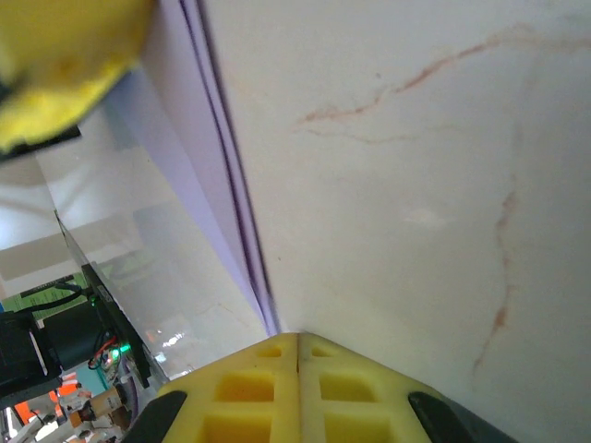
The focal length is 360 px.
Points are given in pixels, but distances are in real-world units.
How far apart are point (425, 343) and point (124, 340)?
1.296 ft

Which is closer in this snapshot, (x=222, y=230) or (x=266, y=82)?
(x=266, y=82)

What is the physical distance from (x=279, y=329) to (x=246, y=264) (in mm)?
21

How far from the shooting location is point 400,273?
6.1cm

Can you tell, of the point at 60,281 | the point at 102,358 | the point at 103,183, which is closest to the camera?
the point at 103,183

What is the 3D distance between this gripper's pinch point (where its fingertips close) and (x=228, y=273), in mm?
37

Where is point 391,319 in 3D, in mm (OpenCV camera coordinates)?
(18, 18, 67)

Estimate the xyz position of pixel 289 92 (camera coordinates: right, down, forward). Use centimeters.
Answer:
(-0.1, -2.4, 6.7)

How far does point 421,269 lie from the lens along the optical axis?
0.057m

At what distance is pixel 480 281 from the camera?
50mm

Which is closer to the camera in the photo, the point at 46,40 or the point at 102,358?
the point at 46,40

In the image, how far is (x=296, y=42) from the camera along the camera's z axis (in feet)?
0.202

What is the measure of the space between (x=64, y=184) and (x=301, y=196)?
409mm

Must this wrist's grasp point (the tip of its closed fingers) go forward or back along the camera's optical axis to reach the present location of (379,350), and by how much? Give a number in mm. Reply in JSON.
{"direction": "back", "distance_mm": 22}

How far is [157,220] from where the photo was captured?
0.530ft

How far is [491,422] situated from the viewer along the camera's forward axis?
0.187ft

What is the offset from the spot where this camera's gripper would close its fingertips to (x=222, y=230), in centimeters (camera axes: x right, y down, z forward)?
(-2.3, -3.1, 1.7)

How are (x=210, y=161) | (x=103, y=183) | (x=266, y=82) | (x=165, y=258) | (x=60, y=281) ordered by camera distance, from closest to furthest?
(x=266, y=82), (x=210, y=161), (x=165, y=258), (x=103, y=183), (x=60, y=281)

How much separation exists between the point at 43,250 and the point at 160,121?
2.174 feet

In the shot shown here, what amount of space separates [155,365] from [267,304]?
0.891 feet

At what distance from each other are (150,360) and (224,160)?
0.319 m

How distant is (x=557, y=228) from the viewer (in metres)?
0.041

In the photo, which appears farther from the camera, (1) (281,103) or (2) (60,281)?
(2) (60,281)

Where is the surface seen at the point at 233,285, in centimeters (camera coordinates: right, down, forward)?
(-2.0, 2.1, 11.9)

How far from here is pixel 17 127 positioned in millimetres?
92

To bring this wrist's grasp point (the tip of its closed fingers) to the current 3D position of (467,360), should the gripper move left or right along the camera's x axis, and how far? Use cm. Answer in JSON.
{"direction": "right", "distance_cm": 2.6}

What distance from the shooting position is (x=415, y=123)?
0.163 ft
